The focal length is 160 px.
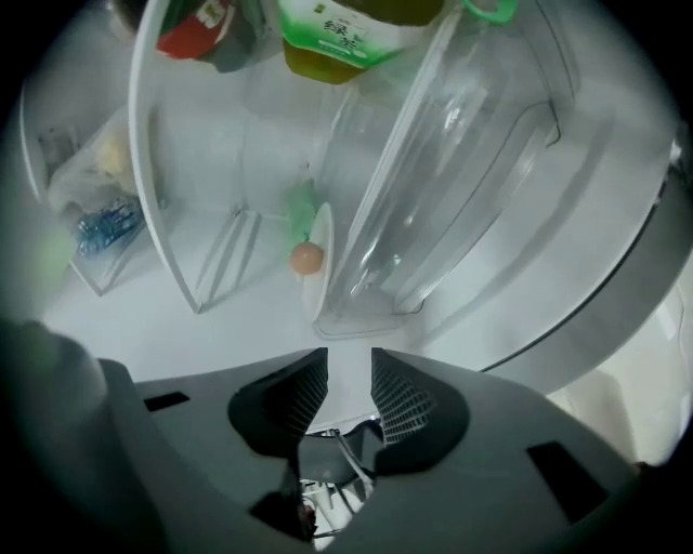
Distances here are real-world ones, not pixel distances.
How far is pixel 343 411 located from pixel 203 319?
0.688 ft

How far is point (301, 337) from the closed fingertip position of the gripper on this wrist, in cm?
11.9

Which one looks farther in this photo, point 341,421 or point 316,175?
point 316,175

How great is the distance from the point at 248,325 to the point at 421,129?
263mm

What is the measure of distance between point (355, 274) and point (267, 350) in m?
0.142

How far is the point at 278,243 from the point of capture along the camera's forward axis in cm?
31.4

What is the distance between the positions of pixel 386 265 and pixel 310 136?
0.303m

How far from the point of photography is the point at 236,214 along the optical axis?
0.325 m

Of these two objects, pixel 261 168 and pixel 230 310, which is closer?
pixel 230 310

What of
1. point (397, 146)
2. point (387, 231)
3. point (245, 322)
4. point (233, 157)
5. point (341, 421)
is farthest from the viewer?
point (233, 157)

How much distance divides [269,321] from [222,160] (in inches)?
13.38

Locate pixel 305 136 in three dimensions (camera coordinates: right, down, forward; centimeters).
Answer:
(-8.2, -26.9, 26.3)

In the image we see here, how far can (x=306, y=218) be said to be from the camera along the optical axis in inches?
10.85

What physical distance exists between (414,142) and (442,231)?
3.13 inches

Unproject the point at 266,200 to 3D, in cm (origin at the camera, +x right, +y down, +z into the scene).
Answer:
(-18.9, -16.9, 34.3)

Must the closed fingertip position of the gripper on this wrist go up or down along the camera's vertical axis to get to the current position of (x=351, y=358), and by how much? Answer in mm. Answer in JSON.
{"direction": "down", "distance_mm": 66}

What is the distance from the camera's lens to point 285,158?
0.287 metres

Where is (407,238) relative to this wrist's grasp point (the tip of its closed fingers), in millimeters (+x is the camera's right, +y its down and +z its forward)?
(60, -83, 31)

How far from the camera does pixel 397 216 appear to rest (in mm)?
123

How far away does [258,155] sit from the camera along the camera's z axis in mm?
267

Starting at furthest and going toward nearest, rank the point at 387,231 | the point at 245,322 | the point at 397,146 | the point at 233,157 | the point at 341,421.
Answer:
the point at 233,157 → the point at 245,322 → the point at 341,421 → the point at 387,231 → the point at 397,146

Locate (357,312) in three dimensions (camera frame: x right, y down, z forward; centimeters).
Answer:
(1.3, 5.1, 20.7)

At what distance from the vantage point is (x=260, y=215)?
13.88 inches

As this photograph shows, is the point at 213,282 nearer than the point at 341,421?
No

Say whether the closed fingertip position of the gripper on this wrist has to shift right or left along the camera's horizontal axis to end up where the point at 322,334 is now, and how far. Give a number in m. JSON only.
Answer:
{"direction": "left", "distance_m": 0.029}

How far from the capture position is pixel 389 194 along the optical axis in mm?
110

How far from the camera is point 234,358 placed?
15.6 cm
